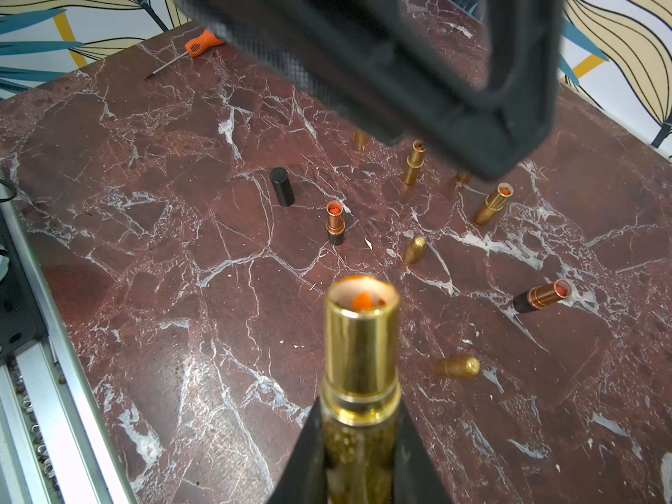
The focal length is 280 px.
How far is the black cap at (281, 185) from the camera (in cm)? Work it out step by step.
Real span ≈ 4.5 cm
Edges: (276, 167), (288, 206)
Apparent span = √((288 - 276)² + (206 - 167)²) = 41 px
Depth = focal length · real span / apparent span = 280 · 4.5 / 41 = 30.7 cm
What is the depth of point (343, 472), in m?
0.070
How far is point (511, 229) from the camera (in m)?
0.347
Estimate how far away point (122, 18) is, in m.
0.465
